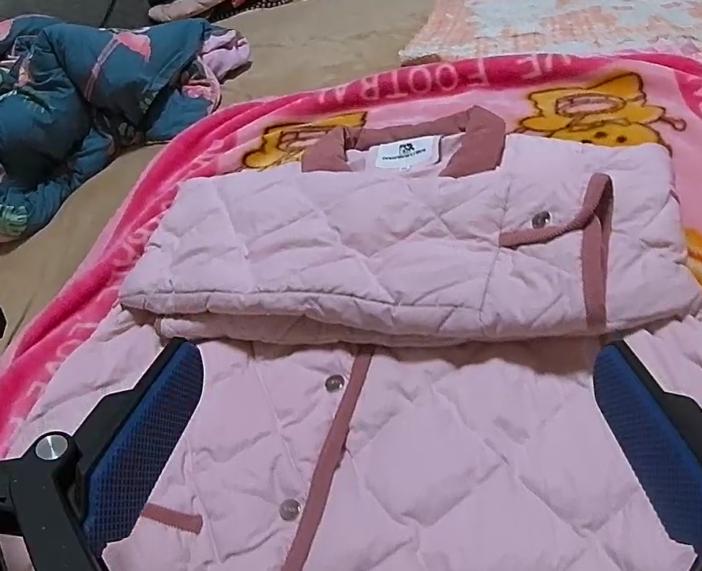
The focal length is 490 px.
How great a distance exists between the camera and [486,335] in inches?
11.96

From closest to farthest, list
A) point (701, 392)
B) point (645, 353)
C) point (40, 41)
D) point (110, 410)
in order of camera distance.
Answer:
point (110, 410), point (701, 392), point (645, 353), point (40, 41)

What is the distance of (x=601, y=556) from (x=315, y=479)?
6.78 inches

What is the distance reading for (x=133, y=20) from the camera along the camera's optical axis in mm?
1802

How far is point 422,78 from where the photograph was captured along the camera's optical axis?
2.239 ft

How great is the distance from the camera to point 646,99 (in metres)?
0.513

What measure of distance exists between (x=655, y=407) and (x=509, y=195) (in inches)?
12.02

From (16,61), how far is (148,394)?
1184 millimetres

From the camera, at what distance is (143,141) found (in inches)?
37.76

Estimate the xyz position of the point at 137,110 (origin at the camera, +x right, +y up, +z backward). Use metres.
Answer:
(-0.459, 0.347, -0.901)

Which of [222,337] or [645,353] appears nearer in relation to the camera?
[645,353]

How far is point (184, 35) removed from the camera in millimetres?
976

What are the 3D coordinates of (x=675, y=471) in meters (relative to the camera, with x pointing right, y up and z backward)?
(0.056, -0.036, -0.068)

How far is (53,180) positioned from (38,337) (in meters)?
0.514

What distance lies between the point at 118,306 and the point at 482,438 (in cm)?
38.1

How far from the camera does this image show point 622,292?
288mm

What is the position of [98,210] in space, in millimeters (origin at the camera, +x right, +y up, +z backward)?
(-458, 118, -783)

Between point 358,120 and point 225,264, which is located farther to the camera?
point 358,120

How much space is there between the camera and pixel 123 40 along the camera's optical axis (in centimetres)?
84.8

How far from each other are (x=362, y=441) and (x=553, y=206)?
213mm

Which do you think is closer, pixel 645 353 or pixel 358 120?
pixel 645 353

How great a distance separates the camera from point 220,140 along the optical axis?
777 millimetres

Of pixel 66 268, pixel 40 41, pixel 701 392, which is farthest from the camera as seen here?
pixel 40 41
